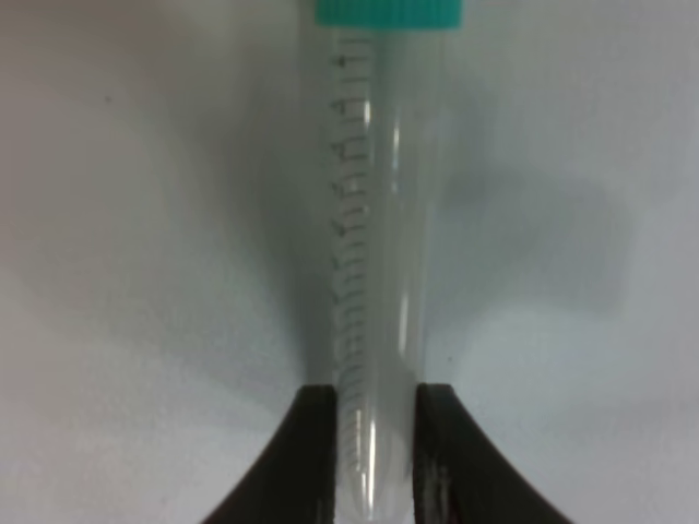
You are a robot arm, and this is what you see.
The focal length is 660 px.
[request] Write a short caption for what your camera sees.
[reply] Capped clear tube on a pale surface
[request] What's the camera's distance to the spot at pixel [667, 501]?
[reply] It's roughly 15.0 cm from the lens.
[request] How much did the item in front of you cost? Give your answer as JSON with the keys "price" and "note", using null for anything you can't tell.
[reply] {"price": null, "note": "The price can't be told from the photo."}
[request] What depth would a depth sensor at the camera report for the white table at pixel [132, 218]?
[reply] Looks like 12.1 cm.
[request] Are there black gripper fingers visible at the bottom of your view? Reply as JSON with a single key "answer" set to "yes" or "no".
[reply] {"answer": "yes"}
